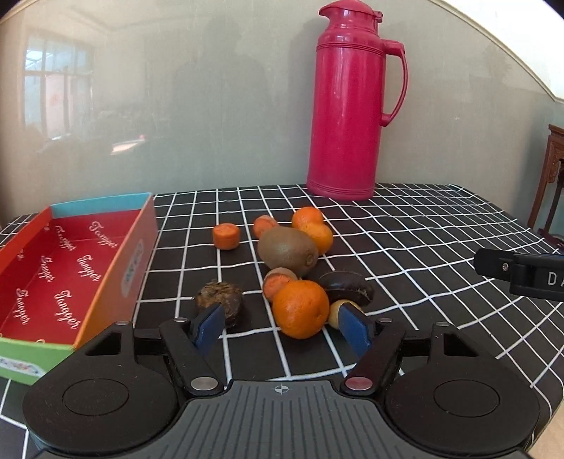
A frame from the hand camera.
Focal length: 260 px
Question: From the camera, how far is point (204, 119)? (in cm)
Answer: 44.4 centimetres

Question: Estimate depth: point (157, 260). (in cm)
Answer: 26.9 centimetres

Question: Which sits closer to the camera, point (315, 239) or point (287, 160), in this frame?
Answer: point (315, 239)

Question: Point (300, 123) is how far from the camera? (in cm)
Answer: 49.0 centimetres

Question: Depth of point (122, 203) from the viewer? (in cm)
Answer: 28.3 centimetres

